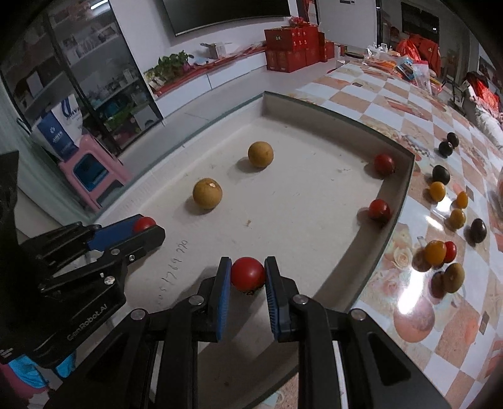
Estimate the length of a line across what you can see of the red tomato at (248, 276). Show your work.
Real size: about 2.4 cm
Opposite edges: (248, 256), (248, 294)
Apparent size = 294 - 256 = 38 px
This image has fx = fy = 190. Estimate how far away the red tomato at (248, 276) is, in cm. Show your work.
Distance from the camera = focal length * real size / apparent size = 190 * 2.4 / 38 = 12.0 cm
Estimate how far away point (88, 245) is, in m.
0.114
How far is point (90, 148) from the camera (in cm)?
81.4
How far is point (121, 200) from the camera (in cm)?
17.0
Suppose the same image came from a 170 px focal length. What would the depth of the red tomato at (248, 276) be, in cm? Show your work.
Distance from the camera = focal length * real size / apparent size = 170 * 2.4 / 38 = 10.7 cm
